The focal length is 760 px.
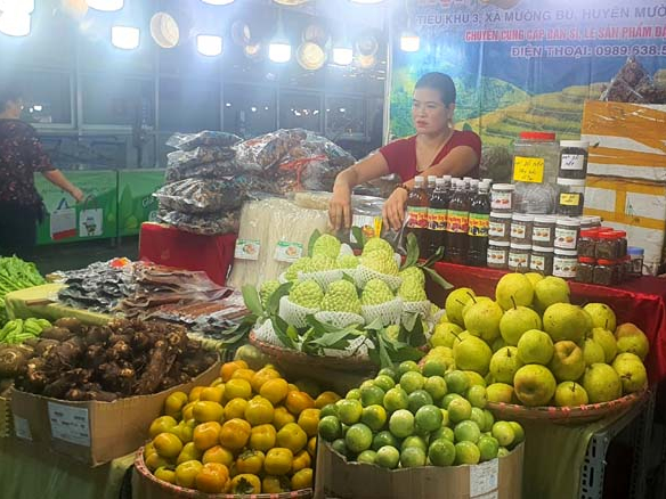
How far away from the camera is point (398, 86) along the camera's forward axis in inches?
193

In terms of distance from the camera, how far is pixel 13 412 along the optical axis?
2.64m

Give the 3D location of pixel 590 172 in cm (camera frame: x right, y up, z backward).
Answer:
(108, 32, -320)

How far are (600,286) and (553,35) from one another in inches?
86.4

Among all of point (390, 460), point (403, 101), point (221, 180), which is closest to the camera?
point (390, 460)

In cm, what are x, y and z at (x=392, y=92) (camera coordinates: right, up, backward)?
(39, 102, -494)

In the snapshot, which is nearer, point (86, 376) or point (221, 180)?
point (86, 376)

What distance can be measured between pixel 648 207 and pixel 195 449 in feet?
6.61

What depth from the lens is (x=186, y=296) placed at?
3.49 m

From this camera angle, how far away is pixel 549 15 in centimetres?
424

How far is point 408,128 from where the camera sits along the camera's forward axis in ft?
16.0

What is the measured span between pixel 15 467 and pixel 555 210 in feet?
7.15

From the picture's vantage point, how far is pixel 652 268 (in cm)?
316

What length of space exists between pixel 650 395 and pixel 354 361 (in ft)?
3.27

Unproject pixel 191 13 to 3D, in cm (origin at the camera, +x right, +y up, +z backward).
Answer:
(-189, 315, -1006)

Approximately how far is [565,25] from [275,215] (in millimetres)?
1943

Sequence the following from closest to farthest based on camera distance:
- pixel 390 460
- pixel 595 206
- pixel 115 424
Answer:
1. pixel 390 460
2. pixel 115 424
3. pixel 595 206

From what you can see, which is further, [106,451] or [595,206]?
[595,206]

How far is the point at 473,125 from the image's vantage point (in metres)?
4.73

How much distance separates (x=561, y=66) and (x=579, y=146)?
1827mm

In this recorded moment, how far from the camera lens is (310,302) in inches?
104

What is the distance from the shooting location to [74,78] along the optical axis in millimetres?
9651

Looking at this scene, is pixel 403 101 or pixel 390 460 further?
pixel 403 101
